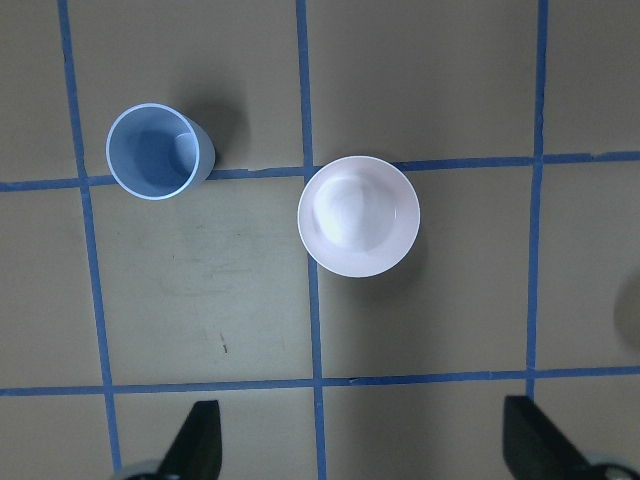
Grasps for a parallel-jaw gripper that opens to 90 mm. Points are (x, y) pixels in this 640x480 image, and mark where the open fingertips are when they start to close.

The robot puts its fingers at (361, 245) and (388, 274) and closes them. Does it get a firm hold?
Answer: Yes

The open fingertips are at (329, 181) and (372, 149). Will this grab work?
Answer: No

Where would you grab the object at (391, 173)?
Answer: [[375, 203], [416, 179]]

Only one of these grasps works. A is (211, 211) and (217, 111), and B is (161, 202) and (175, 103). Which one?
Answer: B

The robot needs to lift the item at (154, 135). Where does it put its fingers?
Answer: [[160, 202], [163, 101]]

